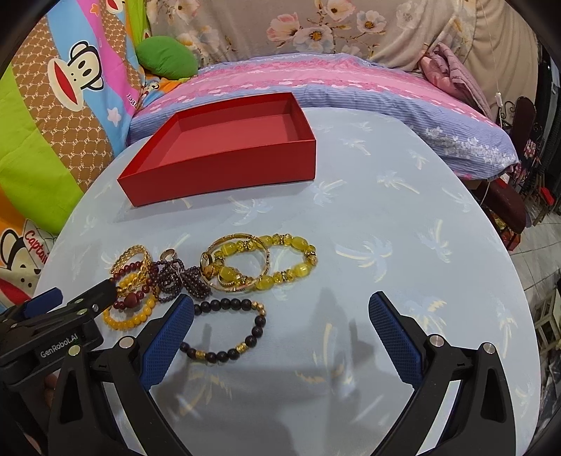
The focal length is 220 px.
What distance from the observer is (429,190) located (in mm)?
220

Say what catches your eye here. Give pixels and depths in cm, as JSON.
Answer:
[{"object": "red box", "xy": [224, 168], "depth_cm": 21.7}]

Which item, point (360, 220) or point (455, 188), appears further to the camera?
point (455, 188)

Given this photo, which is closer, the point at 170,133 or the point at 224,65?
the point at 170,133

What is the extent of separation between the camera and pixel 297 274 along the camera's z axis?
0.17 metres

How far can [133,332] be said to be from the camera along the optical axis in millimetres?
141

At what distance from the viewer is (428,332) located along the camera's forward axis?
0.12 meters

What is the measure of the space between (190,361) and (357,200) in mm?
213

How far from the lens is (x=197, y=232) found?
8.10 inches

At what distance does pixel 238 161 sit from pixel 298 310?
154mm

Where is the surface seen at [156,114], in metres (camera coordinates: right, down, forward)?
(-0.330, -0.322, 0.439)

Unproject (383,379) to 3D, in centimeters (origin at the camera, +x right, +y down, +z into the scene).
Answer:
(6.9, 9.6, 11.1)

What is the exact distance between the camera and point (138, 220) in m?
0.23

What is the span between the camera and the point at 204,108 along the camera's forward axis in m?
0.36

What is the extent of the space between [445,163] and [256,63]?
0.99 meters

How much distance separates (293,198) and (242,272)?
9.6 centimetres

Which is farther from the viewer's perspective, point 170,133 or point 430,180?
point 170,133

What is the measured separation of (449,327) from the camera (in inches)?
4.85
